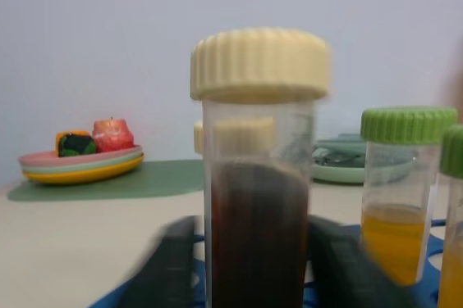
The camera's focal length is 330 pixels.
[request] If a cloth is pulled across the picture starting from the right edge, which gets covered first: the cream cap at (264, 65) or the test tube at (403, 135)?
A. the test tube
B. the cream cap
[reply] A. the test tube
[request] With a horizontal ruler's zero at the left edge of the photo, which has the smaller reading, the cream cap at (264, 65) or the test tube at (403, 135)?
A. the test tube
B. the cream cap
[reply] B. the cream cap
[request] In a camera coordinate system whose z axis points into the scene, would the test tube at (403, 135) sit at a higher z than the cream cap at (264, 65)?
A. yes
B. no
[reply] A. yes
